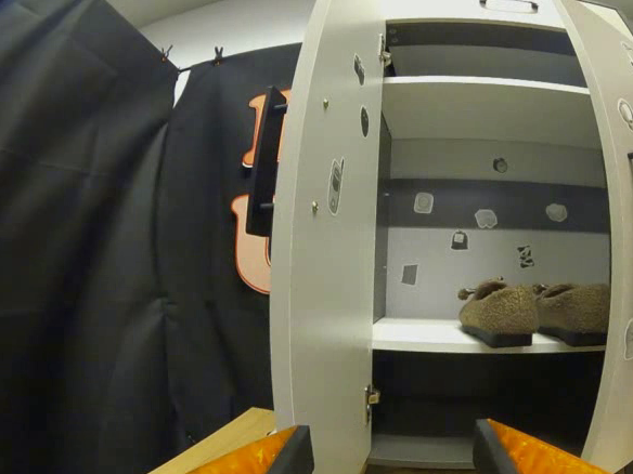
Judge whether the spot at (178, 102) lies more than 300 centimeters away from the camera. no
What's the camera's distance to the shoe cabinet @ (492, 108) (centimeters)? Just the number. 53.2
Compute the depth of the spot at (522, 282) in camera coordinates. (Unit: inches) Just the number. 24.5
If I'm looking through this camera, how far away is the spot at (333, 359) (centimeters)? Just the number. 29.1
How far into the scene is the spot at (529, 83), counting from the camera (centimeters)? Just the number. 42.4
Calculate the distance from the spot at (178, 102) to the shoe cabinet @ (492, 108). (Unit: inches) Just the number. 42.5
